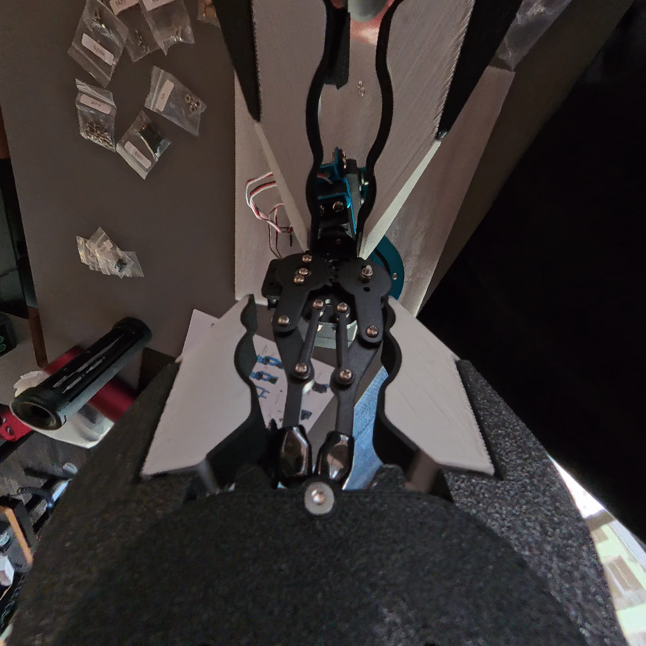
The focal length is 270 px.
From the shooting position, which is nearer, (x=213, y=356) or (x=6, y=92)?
(x=213, y=356)

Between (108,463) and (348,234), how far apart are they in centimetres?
13.2

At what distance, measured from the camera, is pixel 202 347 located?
9.6cm

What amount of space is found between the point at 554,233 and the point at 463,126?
0.494 ft

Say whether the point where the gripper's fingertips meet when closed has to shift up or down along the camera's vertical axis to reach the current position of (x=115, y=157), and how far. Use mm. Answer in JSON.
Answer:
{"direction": "up", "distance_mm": 188}

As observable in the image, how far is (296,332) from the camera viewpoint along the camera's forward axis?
0.356 feet

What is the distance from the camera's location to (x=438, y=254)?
369 millimetres

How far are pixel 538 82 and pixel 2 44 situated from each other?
556 millimetres

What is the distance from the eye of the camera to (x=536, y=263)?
29.5 cm

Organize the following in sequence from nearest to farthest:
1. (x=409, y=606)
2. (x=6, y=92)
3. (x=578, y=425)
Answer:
(x=409, y=606)
(x=578, y=425)
(x=6, y=92)

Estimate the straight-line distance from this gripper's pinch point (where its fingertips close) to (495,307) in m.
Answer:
0.290

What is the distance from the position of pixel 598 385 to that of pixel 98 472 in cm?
35.5

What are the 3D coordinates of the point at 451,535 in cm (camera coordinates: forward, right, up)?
(4.7, 2.2, -3.7)

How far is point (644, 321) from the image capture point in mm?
218

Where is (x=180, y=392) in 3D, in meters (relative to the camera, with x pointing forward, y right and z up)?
(0.079, -0.041, -0.020)

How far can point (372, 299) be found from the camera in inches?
4.69

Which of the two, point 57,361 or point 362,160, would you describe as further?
point 57,361

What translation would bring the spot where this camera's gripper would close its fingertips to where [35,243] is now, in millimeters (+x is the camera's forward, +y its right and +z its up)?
(242, -420, 102)

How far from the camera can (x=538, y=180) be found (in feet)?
0.966

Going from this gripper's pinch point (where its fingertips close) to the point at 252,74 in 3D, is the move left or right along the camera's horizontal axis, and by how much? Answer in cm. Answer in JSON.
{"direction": "left", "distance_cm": 2.5}

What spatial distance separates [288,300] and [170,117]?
323mm

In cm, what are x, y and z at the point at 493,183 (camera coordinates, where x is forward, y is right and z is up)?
(32.3, 20.3, 16.7)

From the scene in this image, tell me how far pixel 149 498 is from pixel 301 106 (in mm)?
127

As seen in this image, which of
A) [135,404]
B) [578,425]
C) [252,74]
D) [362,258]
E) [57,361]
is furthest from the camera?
[57,361]

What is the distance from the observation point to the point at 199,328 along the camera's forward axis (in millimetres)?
458

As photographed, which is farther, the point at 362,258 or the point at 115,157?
the point at 115,157

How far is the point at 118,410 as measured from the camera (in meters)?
0.501
